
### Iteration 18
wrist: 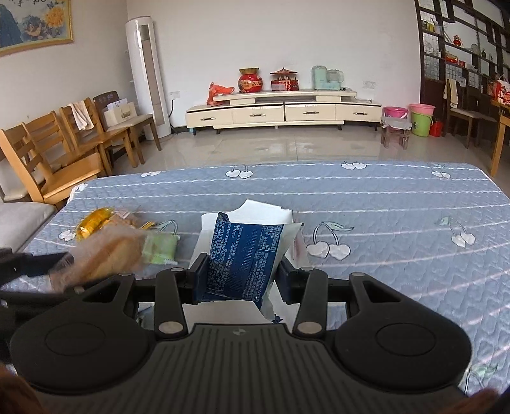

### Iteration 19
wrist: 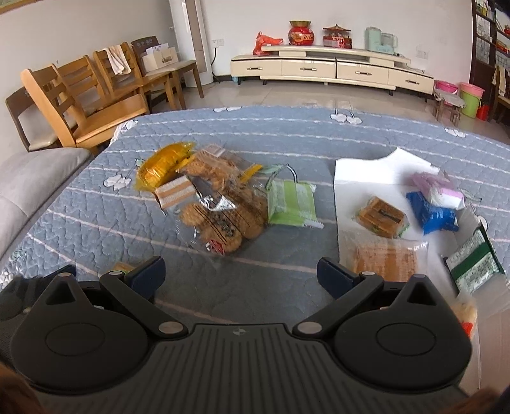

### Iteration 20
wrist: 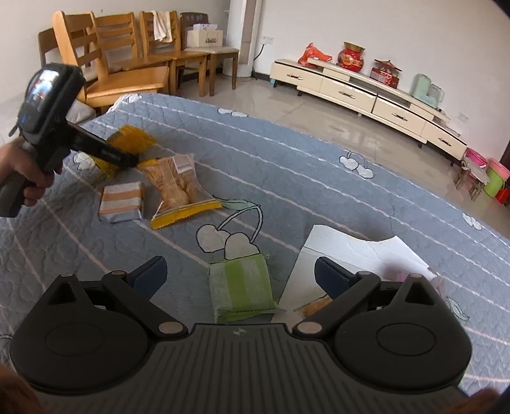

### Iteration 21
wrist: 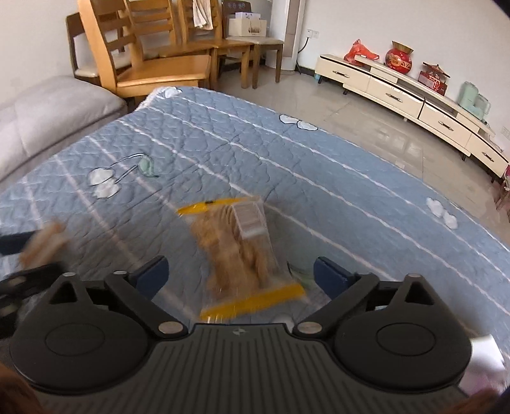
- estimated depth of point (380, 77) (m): 1.7
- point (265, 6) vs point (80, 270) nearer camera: point (80, 270)
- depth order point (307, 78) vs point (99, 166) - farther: point (307, 78)
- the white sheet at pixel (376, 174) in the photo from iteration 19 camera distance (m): 0.3
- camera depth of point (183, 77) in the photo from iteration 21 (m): 0.7
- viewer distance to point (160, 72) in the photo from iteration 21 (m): 0.7
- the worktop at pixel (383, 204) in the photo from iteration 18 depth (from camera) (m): 0.3
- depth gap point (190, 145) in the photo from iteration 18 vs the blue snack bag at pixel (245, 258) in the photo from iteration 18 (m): 2.2
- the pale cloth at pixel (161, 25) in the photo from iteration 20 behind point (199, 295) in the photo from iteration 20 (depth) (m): 1.2
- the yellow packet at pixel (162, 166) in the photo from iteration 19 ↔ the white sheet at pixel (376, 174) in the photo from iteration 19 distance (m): 0.3
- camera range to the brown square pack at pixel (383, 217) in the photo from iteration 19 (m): 0.2
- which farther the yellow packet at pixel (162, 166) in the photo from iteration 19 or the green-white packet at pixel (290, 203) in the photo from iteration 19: yellow packet
